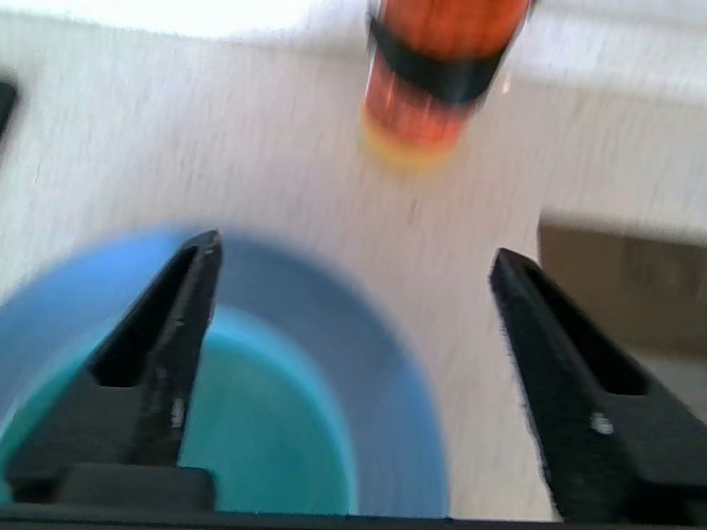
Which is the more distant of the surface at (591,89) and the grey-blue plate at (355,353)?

the surface at (591,89)

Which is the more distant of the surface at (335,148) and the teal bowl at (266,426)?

the surface at (335,148)

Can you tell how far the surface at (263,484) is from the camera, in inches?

7.6 in

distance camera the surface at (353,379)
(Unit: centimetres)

21.0 cm

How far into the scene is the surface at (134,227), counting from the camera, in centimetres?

23.4 cm

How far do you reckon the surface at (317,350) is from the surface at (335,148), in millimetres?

120 mm

